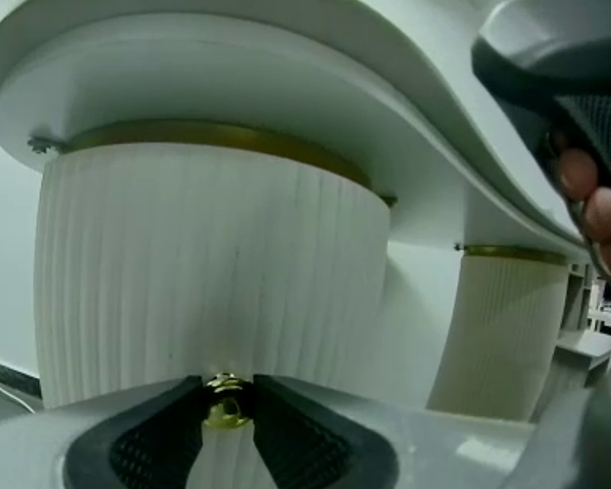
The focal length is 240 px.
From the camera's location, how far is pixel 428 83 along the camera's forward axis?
109mm

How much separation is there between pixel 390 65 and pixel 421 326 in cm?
89.8

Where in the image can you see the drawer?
[206, 269]

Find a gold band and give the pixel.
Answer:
[219, 143]

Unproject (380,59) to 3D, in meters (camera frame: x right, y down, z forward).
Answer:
(0.038, -0.081, 0.095)

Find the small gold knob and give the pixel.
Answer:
[225,407]

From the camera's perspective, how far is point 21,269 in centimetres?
43.3

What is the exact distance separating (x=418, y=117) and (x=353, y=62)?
0.054 m

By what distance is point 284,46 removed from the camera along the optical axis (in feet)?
0.267

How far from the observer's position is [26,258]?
0.442 m

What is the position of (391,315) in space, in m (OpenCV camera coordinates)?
(0.295, 0.231, 0.795)

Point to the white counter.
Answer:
[252,35]

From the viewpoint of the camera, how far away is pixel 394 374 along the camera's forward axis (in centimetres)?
78.8

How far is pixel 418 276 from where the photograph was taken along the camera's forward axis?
835 millimetres

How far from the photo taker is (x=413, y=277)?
2.717 ft

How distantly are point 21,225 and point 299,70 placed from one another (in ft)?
3.219

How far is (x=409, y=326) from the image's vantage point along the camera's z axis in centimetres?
81.2
